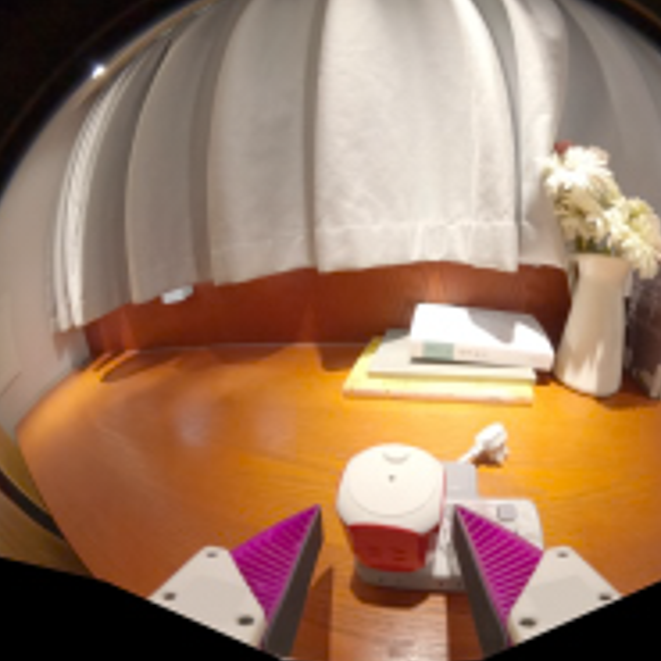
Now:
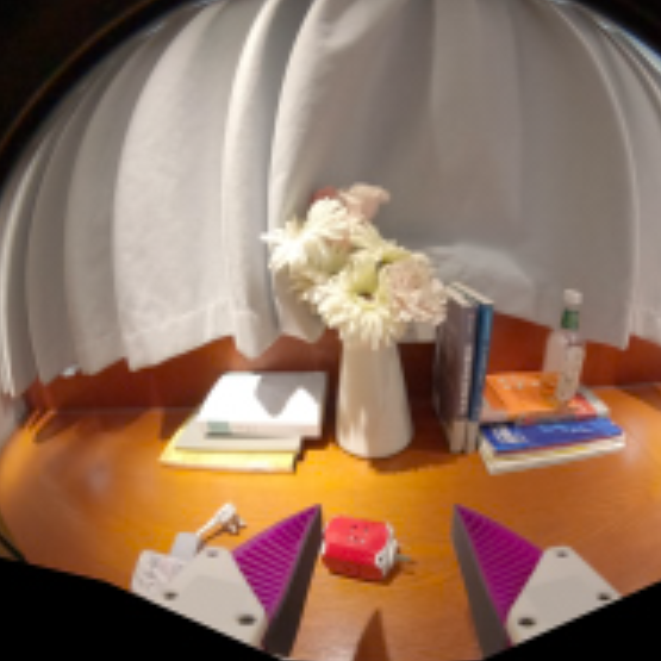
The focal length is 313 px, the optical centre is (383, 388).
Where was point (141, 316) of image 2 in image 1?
[353, 209]
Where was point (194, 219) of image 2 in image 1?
[412, 133]
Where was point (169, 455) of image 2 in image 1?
[359, 382]
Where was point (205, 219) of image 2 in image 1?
[421, 138]
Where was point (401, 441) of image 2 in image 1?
[617, 382]
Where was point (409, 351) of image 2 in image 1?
hidden
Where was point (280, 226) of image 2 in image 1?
[548, 157]
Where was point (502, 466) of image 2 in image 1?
out of view
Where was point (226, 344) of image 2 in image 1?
[424, 272]
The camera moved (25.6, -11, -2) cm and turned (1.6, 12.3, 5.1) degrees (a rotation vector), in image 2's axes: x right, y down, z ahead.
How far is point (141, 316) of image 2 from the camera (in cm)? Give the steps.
Match in image 1: (353, 209)
Lens distortion: too large to triangulate
Depth ≈ 39.1 cm
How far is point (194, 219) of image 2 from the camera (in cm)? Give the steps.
Match in image 1: (412, 133)
Lens distortion: too large to triangulate
Depth ≈ 41.0 cm
